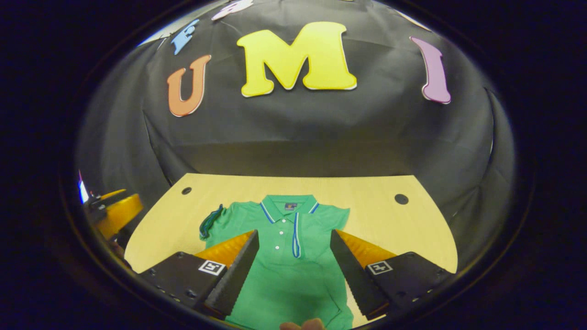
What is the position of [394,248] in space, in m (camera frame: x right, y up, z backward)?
(0.243, -0.220, -0.243)

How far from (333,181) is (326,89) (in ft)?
1.19

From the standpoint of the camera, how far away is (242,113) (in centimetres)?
42.7

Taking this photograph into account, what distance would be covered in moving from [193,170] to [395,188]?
0.92 meters

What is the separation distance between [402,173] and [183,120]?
965 mm

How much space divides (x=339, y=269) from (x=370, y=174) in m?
0.41

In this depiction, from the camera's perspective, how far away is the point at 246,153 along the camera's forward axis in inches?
20.37

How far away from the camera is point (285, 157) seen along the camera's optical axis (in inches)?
20.08

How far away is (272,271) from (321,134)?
16.89 inches

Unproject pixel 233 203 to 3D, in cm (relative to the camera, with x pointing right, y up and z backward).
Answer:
(-20.2, -12.8, -44.2)

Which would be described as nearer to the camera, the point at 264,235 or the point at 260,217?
the point at 264,235

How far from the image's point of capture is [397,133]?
378mm

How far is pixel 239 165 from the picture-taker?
1.853 ft

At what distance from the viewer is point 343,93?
34.1 cm

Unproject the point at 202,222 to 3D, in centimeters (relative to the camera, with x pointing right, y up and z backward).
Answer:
(-26.5, -17.6, -33.8)

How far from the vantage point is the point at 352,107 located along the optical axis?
14.09 inches

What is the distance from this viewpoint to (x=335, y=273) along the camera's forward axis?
0.721 feet

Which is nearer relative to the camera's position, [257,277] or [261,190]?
[257,277]

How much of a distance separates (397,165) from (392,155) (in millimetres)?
66

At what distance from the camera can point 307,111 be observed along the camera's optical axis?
39.3 centimetres

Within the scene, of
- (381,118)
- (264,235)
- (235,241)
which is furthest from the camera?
(381,118)

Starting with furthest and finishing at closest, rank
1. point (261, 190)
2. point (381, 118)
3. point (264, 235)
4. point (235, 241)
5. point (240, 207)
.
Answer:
point (261, 190)
point (240, 207)
point (381, 118)
point (264, 235)
point (235, 241)

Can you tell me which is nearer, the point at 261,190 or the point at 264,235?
the point at 264,235
